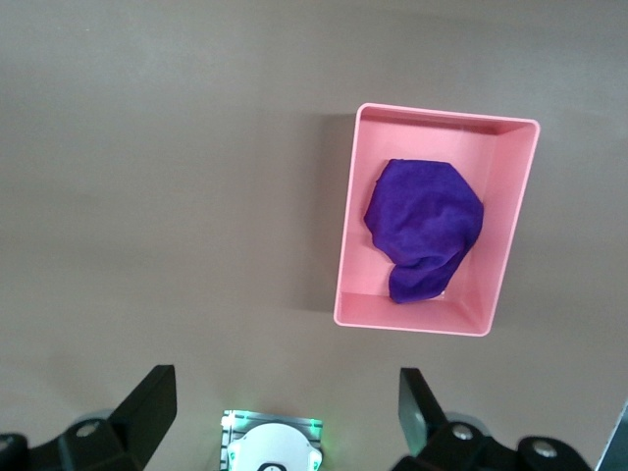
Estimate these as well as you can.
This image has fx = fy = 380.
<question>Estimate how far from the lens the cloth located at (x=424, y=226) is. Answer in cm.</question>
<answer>59.7cm.</answer>
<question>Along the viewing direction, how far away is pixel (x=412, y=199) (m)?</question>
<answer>0.600m.</answer>
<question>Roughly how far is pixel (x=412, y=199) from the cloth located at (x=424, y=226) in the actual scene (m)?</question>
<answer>0.046m.</answer>
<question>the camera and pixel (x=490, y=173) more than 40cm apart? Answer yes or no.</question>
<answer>Yes.</answer>
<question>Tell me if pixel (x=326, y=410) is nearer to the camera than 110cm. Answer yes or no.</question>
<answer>Yes.</answer>
